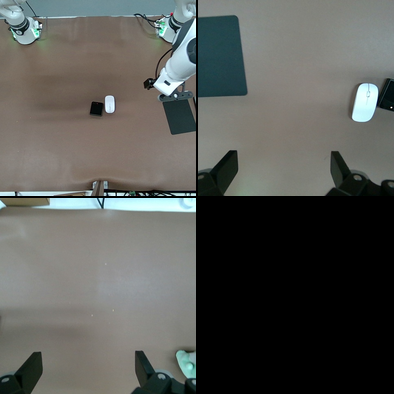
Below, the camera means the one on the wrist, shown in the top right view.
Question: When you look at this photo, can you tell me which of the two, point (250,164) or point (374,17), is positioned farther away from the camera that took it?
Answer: point (250,164)

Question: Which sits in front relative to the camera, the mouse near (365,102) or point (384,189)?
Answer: point (384,189)

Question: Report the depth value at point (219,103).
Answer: about 0.457 m

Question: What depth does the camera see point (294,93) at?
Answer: about 0.447 m

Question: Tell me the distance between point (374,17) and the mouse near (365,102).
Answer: about 0.214 m

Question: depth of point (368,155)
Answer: about 0.500 m

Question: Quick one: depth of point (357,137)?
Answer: about 0.483 m

